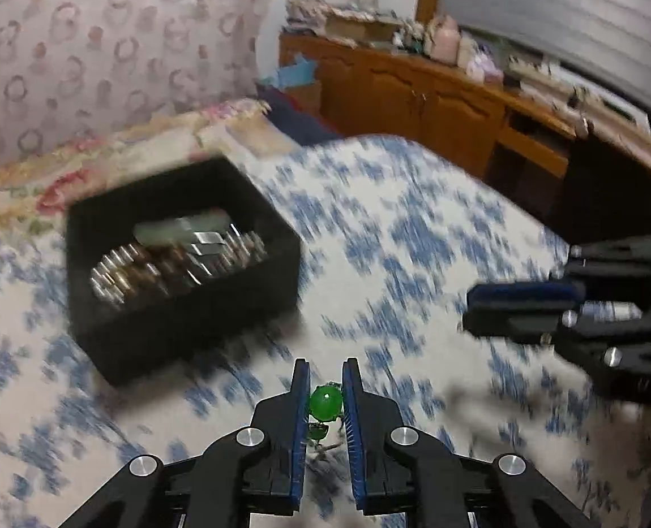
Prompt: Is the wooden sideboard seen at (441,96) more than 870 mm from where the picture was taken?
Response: yes

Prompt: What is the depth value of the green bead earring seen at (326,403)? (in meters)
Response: 0.112 m

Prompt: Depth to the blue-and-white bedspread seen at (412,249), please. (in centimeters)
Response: 27.8 cm

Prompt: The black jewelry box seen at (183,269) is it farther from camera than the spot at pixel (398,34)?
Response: no

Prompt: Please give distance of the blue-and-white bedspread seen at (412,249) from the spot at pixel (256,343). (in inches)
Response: 5.9 in

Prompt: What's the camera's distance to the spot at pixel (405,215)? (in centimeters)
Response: 31.2 cm

